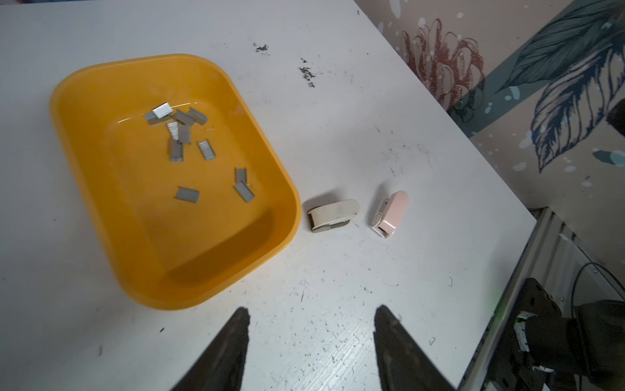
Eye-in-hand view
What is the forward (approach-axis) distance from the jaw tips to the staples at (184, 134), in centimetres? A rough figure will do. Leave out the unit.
22
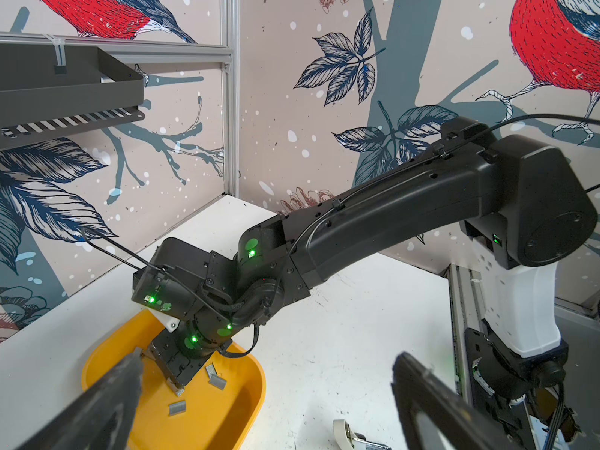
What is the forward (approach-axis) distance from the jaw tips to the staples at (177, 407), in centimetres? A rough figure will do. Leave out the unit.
16
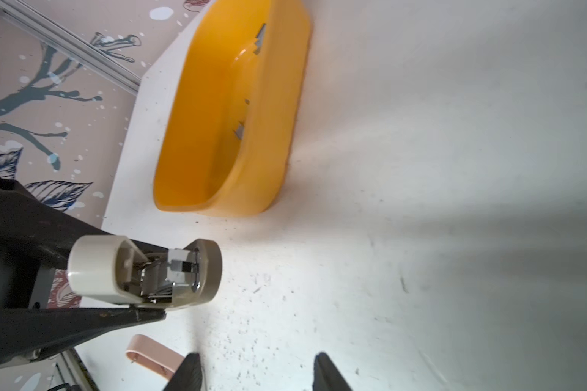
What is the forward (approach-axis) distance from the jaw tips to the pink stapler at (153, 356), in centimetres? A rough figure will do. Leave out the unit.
9
